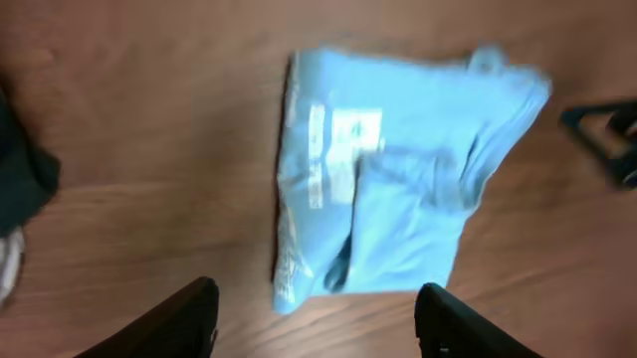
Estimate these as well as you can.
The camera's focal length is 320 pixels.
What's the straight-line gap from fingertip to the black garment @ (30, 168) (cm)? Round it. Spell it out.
twenty-nine centimetres

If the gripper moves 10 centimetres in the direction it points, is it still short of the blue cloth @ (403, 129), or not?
yes

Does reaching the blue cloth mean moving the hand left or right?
right

